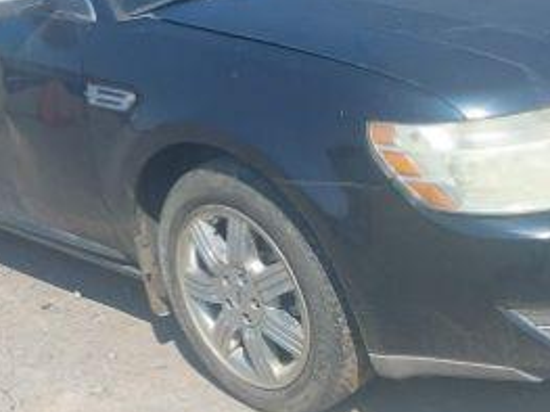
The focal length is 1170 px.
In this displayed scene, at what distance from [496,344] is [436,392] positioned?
0.66m

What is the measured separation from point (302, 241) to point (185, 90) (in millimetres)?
556

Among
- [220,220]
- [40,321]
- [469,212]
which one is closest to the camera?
[469,212]

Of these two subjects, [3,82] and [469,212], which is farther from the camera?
[3,82]

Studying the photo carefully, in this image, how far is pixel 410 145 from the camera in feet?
9.34

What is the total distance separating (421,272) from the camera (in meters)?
2.90

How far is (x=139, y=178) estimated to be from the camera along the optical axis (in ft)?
11.7

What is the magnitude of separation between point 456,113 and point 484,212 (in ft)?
0.81

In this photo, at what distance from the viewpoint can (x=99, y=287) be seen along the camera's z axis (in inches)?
184

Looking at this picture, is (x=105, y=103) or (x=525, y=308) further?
(x=105, y=103)

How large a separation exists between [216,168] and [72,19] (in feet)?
2.49

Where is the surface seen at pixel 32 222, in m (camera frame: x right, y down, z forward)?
(-0.88, 0.06, 4.26)

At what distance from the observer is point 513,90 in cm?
282

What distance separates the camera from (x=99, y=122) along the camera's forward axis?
3.62m

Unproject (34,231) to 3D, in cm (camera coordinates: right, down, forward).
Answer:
(-87, 9, 428)

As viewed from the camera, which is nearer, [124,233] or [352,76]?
[352,76]

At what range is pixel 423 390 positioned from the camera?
3554 millimetres

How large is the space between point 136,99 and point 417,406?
1232 millimetres

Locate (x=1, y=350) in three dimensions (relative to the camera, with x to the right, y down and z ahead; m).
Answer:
(-0.99, 0.52, 4.31)

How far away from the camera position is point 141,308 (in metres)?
4.45

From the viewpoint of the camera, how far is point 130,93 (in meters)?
3.46

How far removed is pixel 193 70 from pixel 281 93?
1.12 ft

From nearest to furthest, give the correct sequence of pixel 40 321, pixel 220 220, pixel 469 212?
1. pixel 469 212
2. pixel 220 220
3. pixel 40 321
